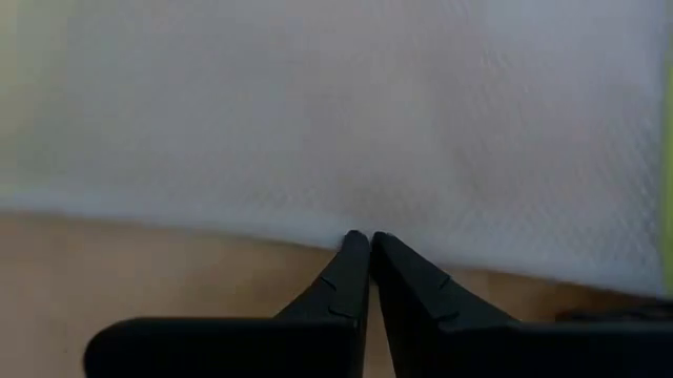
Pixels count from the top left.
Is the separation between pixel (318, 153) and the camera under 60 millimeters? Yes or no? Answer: no
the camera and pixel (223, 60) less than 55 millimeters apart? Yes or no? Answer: no
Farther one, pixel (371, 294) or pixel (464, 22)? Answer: pixel (464, 22)
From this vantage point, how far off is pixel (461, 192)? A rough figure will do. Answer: about 113 millimeters
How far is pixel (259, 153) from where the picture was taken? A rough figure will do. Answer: about 115 millimeters
